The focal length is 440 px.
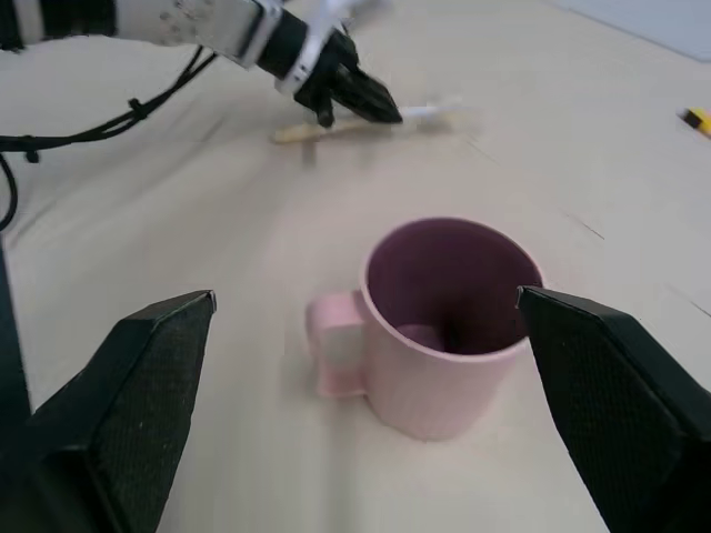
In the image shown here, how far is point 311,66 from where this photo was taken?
343mm

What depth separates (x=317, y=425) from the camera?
0.802ft

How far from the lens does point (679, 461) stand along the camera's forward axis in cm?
5.6

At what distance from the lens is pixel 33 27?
25.8 centimetres

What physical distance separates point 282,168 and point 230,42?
113mm

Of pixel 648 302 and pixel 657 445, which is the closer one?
pixel 657 445

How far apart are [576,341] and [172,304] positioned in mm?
77

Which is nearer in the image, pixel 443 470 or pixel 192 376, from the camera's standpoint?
pixel 192 376

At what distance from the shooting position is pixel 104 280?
0.318 meters

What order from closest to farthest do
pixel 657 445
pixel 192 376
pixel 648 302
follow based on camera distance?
pixel 657 445 → pixel 192 376 → pixel 648 302

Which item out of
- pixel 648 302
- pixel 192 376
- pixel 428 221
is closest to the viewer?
pixel 192 376

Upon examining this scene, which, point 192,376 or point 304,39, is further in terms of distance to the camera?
point 304,39

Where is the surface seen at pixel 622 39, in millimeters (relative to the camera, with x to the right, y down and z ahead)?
(356, -296, 565)

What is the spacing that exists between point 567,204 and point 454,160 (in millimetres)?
105

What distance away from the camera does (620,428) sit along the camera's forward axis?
0.219 feet

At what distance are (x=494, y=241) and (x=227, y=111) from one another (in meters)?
0.358

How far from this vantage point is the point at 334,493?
0.222 metres

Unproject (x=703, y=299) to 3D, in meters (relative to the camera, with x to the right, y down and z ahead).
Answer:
(0.240, 0.023, 0.294)

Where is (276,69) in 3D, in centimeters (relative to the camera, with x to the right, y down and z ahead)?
(-5.9, -15.7, 34.7)

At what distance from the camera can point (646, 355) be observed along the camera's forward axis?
66 millimetres

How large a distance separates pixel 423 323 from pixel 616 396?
0.671 ft

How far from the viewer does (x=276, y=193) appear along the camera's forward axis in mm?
380

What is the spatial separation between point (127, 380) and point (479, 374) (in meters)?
0.146
